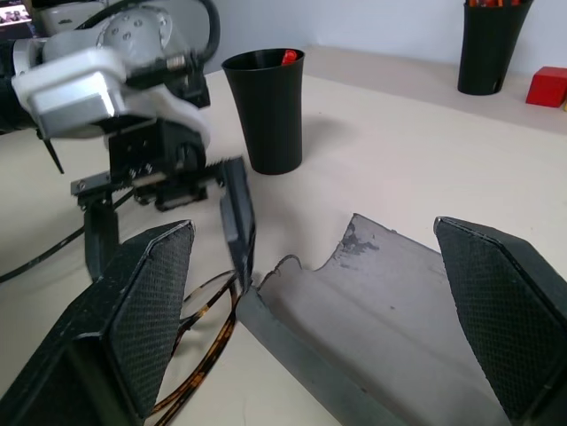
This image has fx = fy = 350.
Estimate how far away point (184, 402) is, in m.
0.20
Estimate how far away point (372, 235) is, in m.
0.28
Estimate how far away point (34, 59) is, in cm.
22.3
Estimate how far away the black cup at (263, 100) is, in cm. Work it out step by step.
Real size ~ 12.8 cm
Edges: (263, 50), (263, 173)
Apparent size = 173 - 50 = 123 px
Depth = focal length * real size / apparent size = 350 * 12.8 / 123 = 36.4 cm
